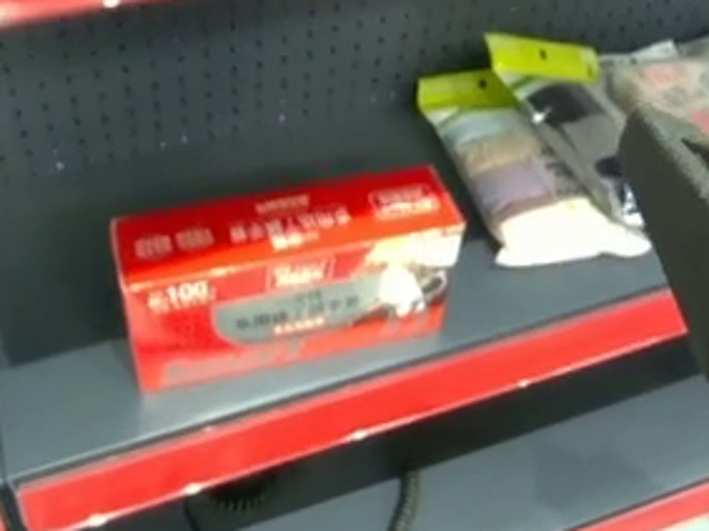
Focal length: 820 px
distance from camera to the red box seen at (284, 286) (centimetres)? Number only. 55.9
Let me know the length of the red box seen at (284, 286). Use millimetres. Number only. 234
